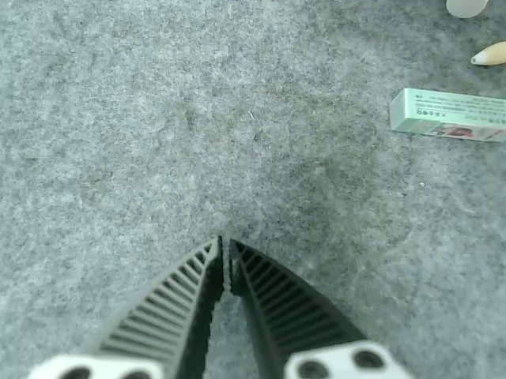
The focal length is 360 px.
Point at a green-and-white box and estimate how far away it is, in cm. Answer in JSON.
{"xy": [448, 116], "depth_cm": 16.7}
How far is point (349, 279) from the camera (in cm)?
15.7
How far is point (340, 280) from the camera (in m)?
0.16
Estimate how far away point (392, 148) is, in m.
0.18
